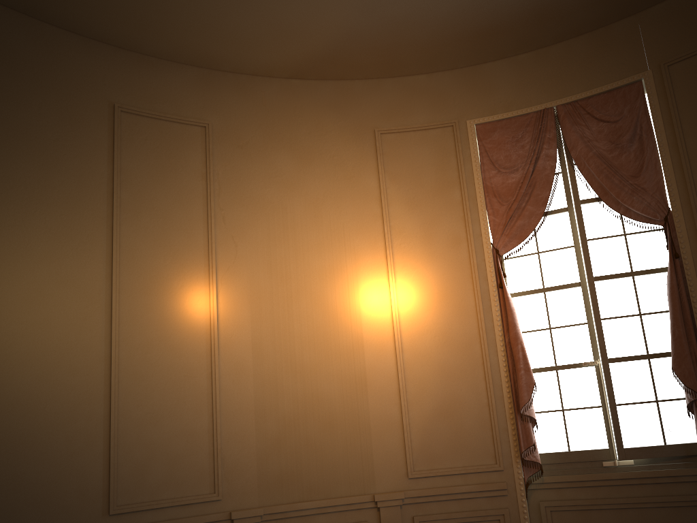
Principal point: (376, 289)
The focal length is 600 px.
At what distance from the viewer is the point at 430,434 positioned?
4502 millimetres

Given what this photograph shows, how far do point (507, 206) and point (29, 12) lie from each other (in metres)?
3.65

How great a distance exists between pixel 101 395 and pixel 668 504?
12.8ft

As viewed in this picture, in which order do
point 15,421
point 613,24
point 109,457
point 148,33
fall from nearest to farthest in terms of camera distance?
point 15,421 → point 109,457 → point 148,33 → point 613,24

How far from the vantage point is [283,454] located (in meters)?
4.31

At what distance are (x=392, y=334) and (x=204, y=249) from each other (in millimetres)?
1549

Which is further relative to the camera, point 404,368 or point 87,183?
point 404,368

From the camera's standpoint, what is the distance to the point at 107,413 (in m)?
3.85

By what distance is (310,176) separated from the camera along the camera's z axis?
490 cm

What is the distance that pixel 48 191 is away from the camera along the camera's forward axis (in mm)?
3929

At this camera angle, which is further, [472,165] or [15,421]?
[472,165]

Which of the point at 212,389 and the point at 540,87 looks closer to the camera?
the point at 212,389

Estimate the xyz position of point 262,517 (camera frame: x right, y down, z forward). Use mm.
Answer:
(-783, 1564, 4146)

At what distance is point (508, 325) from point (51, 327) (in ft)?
10.3

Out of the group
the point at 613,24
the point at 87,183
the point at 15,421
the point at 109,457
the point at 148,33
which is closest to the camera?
the point at 15,421

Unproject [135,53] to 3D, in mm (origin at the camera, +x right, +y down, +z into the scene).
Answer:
(-1822, -1781, 4559)

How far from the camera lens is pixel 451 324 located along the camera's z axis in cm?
468

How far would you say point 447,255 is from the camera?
15.8ft

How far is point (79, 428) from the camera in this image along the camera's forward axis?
3.73 m

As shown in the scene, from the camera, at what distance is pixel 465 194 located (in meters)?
4.87

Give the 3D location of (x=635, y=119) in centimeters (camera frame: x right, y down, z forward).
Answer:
(193, -126, 449)

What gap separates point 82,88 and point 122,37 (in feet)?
1.62

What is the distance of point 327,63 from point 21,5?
2155 mm
